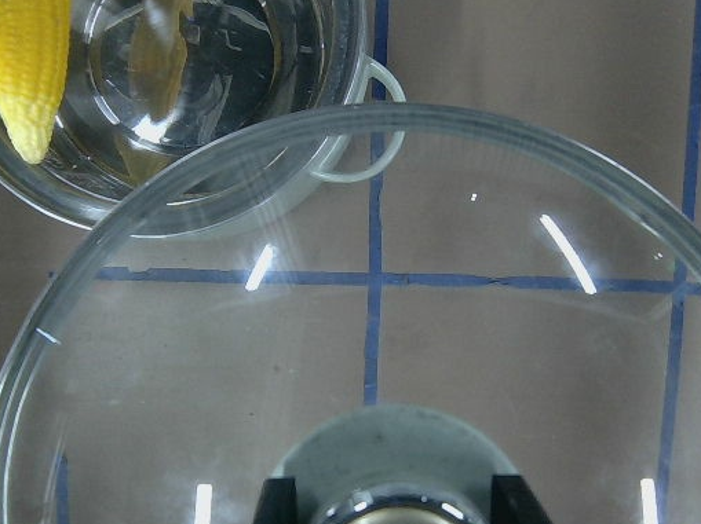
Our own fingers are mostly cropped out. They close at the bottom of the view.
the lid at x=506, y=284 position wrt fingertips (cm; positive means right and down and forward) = [+11.0, -1.8, +33.6]
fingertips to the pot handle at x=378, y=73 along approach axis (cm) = 21.9
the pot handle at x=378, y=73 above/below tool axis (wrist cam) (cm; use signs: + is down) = -15.1
